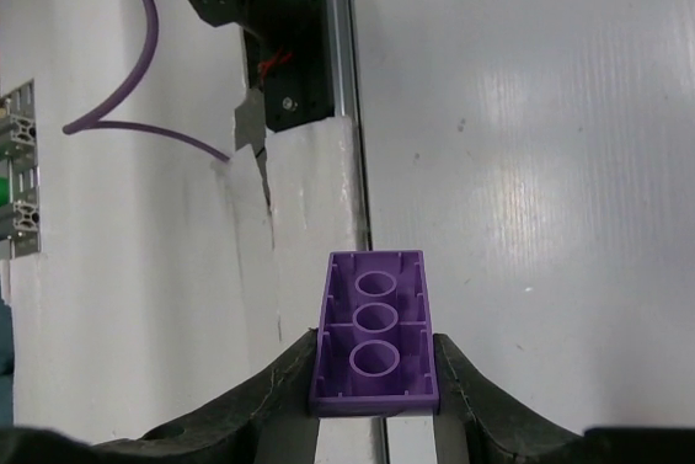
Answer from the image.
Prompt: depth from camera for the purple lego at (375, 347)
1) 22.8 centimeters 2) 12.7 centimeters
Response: 2

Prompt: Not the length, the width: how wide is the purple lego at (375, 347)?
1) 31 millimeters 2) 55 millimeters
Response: 1

